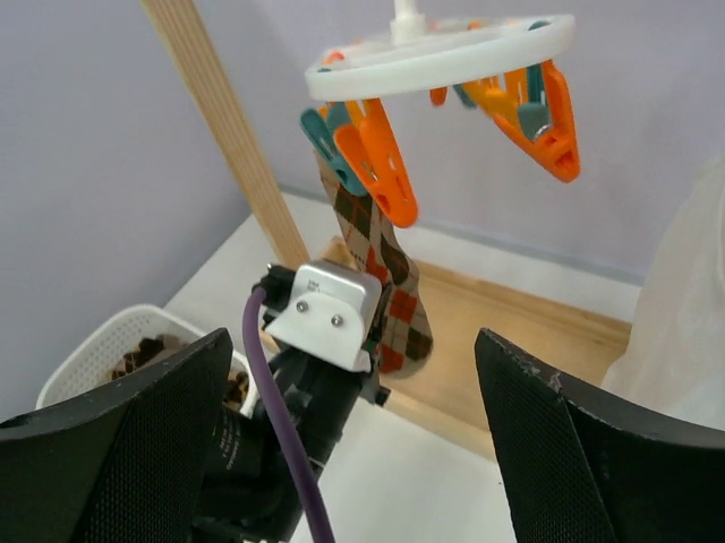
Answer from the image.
Tell me the distance from the viewpoint to the white translucent garment seen at (x=685, y=317). Give it in inches.
Around 14.0 in.
What's the z-distance of the point at (x=606, y=101) from the camera in inches?
I'd estimate 21.3 in.
Out of the point at (x=647, y=517) and the point at (x=679, y=261), which is closer in?
That's the point at (x=647, y=517).
